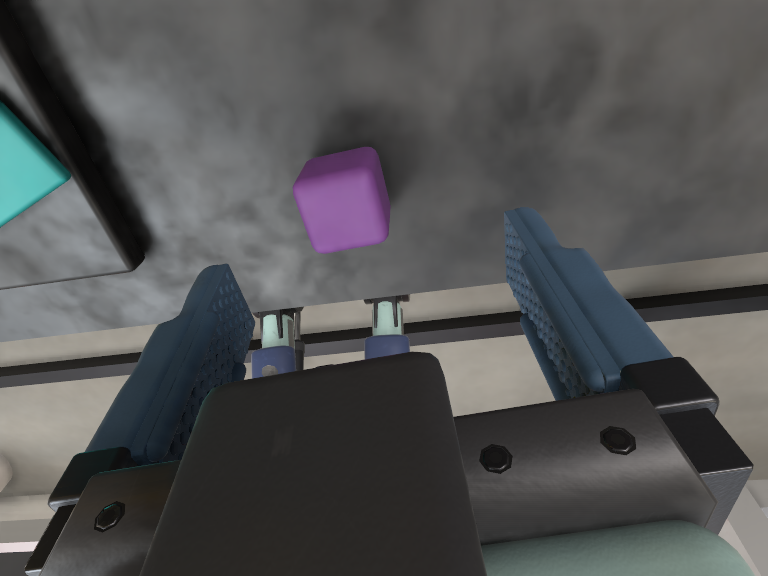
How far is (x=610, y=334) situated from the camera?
93mm

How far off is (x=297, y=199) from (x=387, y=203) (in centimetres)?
4.8

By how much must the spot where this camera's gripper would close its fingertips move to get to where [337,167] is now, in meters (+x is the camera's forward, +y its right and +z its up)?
(0.047, -0.017, 0.050)

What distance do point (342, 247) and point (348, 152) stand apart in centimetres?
4.8

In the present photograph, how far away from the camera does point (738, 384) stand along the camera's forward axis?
4.649 feet

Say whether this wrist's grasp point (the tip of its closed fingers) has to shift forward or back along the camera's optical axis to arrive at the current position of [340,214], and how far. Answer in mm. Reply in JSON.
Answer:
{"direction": "forward", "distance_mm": 50}

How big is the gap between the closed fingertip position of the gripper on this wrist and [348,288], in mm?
124

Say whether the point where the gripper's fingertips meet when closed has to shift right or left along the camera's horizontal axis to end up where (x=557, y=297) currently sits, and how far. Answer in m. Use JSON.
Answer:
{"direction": "right", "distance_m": 0.047}

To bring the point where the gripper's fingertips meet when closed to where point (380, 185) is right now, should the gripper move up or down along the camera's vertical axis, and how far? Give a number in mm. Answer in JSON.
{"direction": "up", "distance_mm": 43}

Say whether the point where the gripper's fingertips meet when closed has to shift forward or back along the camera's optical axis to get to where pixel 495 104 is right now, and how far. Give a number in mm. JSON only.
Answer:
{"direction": "forward", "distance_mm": 57}

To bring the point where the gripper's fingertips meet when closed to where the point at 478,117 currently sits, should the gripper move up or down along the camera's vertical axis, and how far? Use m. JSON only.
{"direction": "up", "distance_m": 0.078}

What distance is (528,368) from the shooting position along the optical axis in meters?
1.42

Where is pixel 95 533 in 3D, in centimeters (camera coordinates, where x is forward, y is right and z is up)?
(6.8, -4.4, -3.8)

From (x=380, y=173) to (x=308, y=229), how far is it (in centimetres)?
4.6

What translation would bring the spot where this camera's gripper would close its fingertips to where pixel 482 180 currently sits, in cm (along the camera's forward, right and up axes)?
(7.8, 5.7, 5.1)

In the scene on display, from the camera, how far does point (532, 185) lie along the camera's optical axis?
0.777 ft

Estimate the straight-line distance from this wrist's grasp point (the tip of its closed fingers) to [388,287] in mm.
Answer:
121

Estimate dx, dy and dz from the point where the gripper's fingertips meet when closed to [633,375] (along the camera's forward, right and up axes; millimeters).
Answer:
(-75, 51, -23)

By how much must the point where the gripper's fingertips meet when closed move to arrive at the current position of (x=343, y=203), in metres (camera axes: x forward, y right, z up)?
(0.046, -0.014, 0.033)

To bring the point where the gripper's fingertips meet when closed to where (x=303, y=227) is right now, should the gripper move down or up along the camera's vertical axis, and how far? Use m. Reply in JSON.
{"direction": "up", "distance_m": 0.029}
